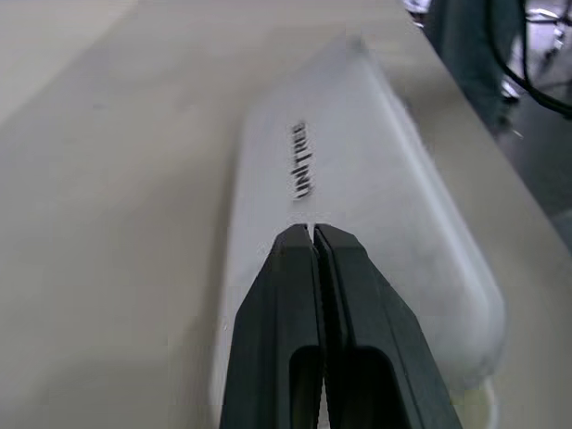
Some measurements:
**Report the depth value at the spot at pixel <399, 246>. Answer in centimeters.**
10.3 centimeters.

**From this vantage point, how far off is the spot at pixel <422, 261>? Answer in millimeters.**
97 millimeters.

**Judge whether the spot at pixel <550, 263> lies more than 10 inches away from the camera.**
No.

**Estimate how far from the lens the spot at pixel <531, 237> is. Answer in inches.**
7.7 inches.

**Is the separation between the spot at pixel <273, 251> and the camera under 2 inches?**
No.

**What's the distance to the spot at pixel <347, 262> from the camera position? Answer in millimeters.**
75 millimeters.

